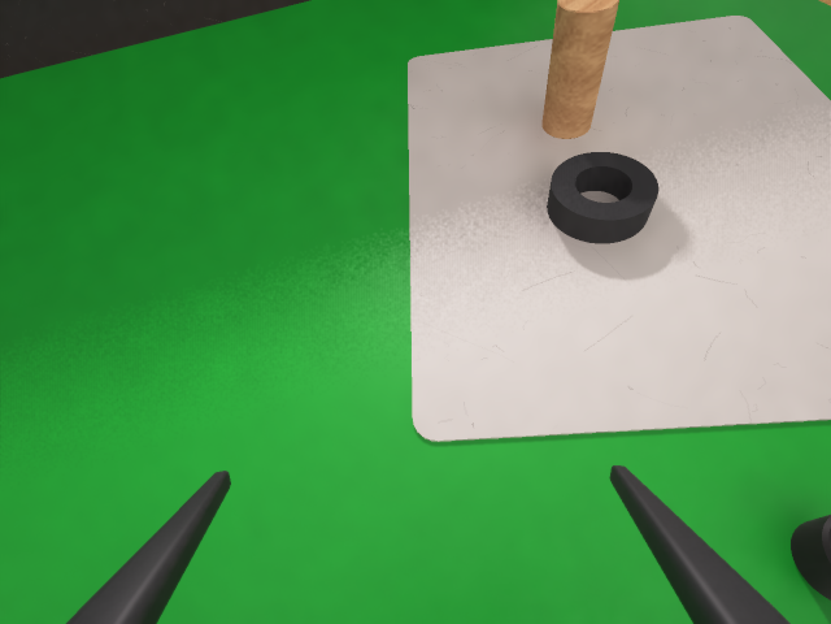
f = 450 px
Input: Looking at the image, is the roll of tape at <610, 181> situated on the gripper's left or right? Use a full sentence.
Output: To grasp the roll of tape at <610, 181>, the jaws have to slide right.
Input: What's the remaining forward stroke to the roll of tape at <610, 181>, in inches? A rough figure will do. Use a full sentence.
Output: Projected onto the approach axis, the distance from the fingertips to the roll of tape at <610, 181> comes to 7 inches.
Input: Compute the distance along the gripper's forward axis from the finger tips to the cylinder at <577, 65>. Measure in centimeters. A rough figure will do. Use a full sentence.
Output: Looking down the gripper's axis, the fingertips are behind the cylinder at <577, 65> by 21 centimeters.
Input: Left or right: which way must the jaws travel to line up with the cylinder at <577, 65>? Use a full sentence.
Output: The cylinder at <577, 65> lies to the gripper's right.
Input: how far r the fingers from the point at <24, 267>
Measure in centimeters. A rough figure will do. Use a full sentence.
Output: The Euclidean distance from the gripper fingertips to the point at <24, 267> is 34 centimeters.
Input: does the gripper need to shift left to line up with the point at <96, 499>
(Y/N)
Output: Y
